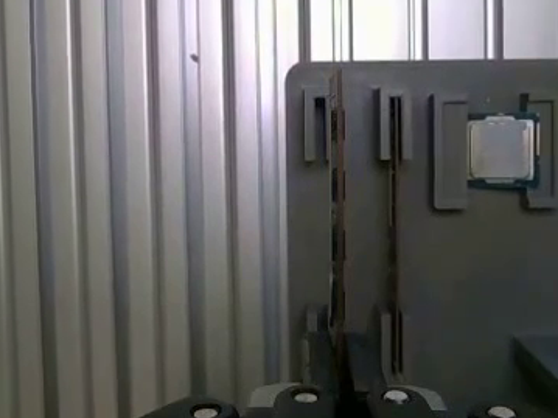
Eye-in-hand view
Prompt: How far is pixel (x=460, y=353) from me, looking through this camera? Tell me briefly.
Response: Close to 12.7 inches.

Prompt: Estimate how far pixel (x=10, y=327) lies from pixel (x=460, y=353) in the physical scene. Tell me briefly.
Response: Straight line: 9.4 inches.

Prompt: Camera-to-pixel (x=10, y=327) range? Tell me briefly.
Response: 13.2 inches, roughly.

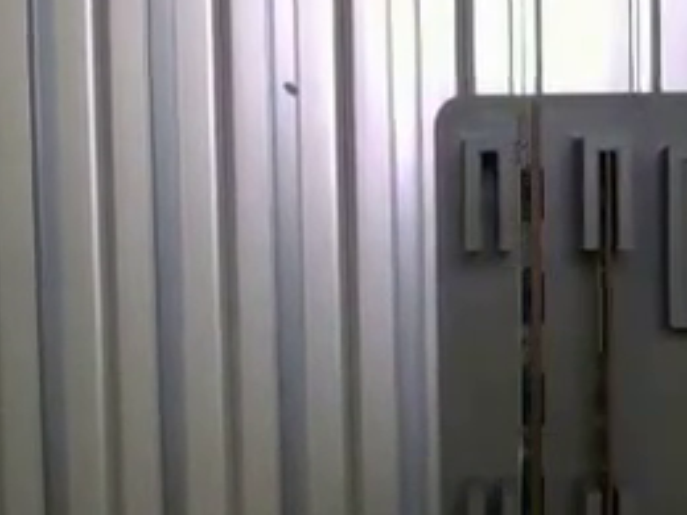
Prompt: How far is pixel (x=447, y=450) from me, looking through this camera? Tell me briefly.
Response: Close to 13.4 inches.

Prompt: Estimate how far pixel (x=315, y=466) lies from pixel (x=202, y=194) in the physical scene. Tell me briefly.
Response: Straight line: 3.8 inches.

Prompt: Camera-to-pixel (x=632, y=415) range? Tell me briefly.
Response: 13.1 inches, roughly.

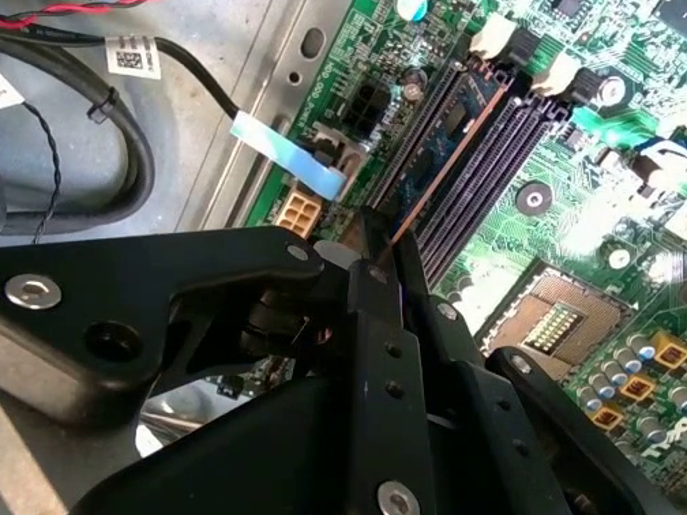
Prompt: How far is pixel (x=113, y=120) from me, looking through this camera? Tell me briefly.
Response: Close to 6.6 inches.

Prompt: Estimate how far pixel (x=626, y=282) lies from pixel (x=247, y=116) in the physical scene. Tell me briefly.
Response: Straight line: 5.7 inches.

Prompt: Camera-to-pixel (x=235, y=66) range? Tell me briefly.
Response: 6.7 inches, roughly.

